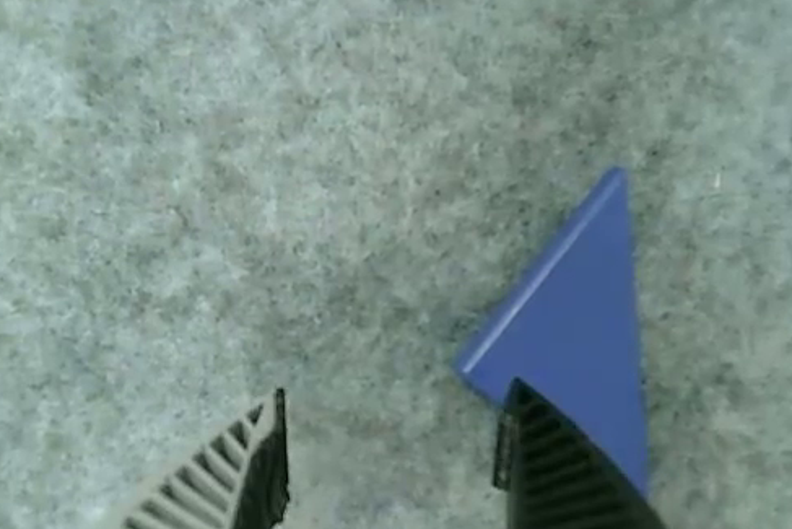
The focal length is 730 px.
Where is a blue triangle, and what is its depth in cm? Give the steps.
Location: (560, 334)
Edges: (469, 342), (637, 330)
Size in pixels = √((637 - 469)² + (342 - 330)²) = 168 px
Real size ≈ 3.2 cm
Distance from the camera = focal length × real size / size in pixels = 730 × 3.2 / 168 = 13.9 cm
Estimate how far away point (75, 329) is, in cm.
13.5
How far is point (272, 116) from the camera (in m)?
0.137
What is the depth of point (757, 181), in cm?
14.8
